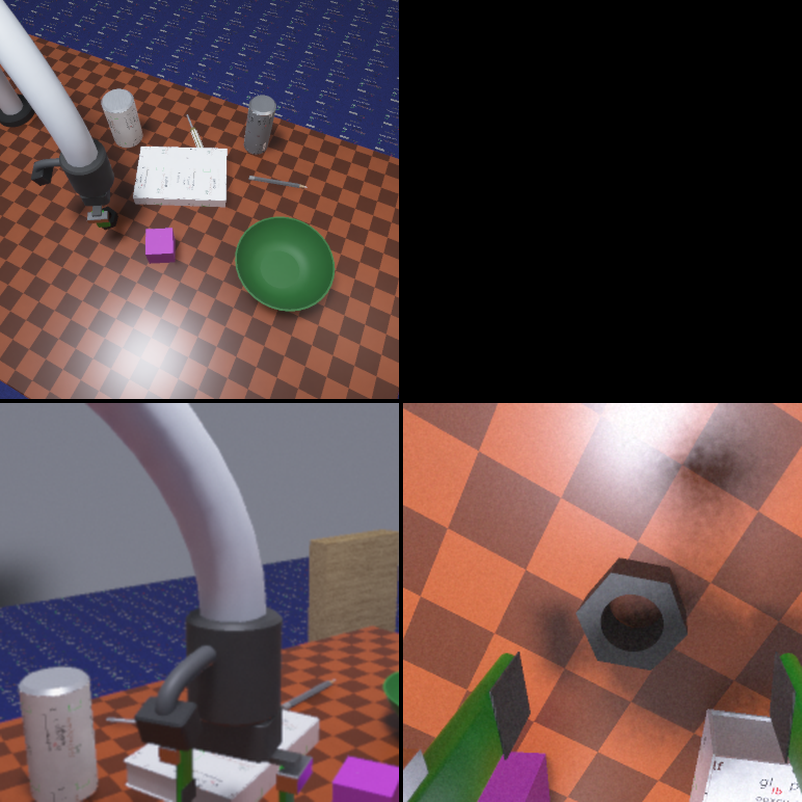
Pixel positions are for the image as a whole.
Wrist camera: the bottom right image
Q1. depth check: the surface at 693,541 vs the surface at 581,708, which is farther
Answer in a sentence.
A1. That's the surface at 581,708.

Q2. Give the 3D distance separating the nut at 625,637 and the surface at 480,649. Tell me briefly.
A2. About 2.8in.

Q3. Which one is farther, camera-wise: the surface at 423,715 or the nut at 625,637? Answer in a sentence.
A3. The surface at 423,715 sits farther back.

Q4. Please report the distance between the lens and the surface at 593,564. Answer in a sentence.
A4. I'd say 6.2in.

